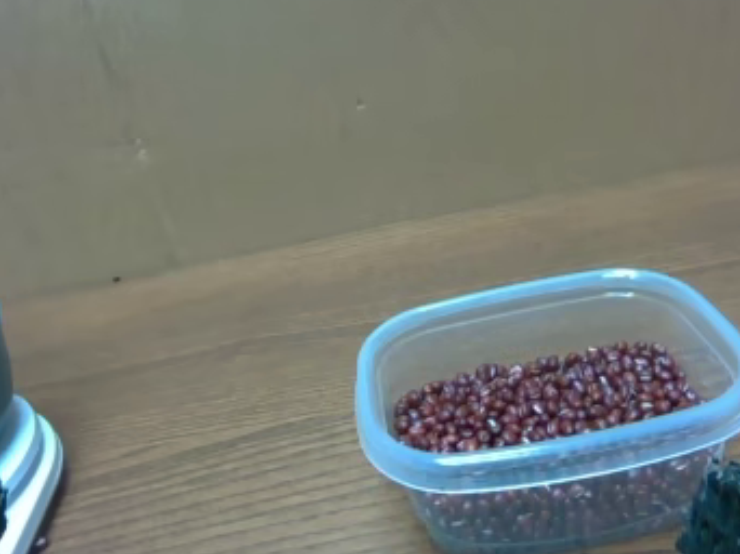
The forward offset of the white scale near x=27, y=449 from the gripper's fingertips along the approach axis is 9 in.
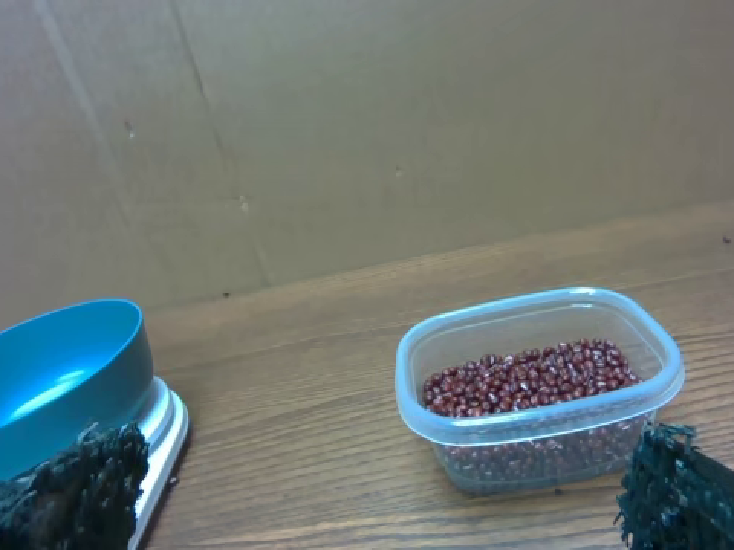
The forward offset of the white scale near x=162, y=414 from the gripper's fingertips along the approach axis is 9 in.
